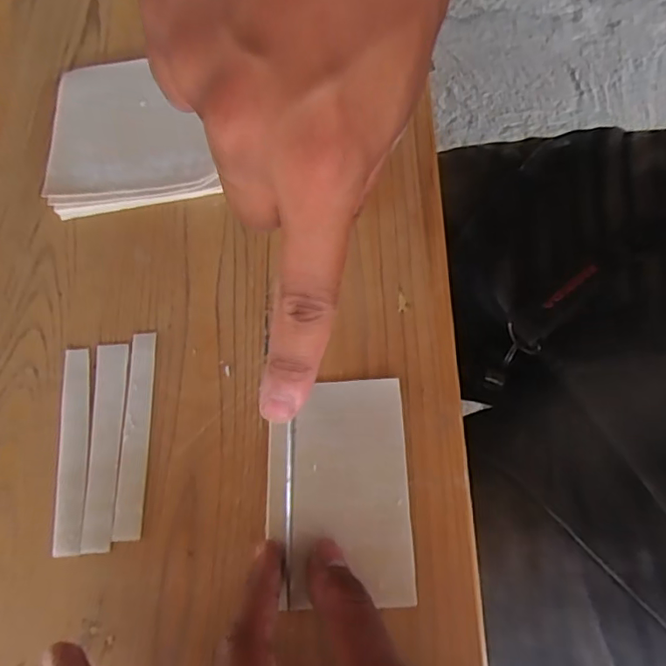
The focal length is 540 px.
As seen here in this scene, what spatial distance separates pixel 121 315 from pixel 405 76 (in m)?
0.20

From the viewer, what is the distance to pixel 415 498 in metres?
0.24

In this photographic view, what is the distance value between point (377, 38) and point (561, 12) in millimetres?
1510

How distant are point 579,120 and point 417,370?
3.900 ft

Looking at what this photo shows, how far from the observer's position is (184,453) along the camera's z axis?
10.11 inches

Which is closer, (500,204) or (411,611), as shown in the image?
(411,611)

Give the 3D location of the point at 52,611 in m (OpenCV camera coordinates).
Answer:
(-0.122, 0.121, 0.236)

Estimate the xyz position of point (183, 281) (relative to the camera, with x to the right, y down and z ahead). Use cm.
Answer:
(-8.0, -2.7, 29.0)

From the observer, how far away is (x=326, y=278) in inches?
6.92

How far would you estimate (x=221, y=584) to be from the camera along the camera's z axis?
0.767ft

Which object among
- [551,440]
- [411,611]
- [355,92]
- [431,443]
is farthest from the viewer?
[551,440]

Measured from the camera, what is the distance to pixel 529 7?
4.497ft

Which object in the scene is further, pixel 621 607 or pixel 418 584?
pixel 621 607

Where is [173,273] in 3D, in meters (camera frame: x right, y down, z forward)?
(-0.086, -0.032, 0.292)

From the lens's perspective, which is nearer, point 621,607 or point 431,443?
point 431,443

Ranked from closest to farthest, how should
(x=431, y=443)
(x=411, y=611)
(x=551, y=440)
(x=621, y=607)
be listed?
(x=411, y=611) → (x=431, y=443) → (x=621, y=607) → (x=551, y=440)

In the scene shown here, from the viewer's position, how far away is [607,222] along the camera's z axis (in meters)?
0.36

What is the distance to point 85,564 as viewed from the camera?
24.2 cm

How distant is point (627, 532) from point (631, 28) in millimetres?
1440

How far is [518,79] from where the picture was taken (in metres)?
1.27

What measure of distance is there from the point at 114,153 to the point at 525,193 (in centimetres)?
28.7

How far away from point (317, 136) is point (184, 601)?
198 millimetres

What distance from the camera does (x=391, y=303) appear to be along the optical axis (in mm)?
281
